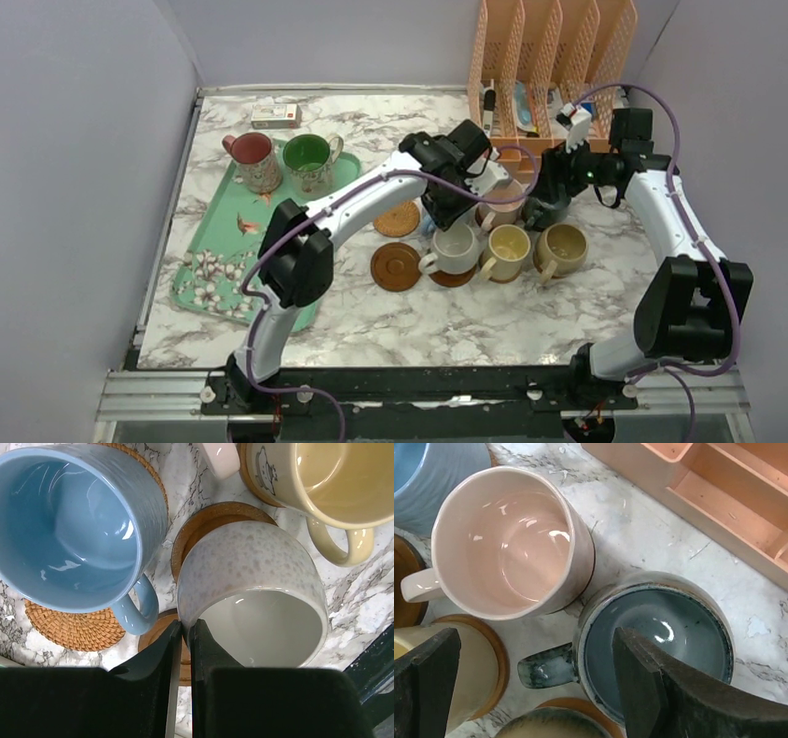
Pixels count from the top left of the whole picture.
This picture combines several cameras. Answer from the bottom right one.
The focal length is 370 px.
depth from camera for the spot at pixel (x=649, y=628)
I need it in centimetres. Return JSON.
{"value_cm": 27.9}
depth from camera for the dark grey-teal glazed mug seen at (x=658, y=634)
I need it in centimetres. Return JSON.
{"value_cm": 28.0}
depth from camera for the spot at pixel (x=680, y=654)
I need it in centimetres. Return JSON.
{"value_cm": 27.7}
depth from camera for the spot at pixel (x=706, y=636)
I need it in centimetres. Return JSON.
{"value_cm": 23.5}
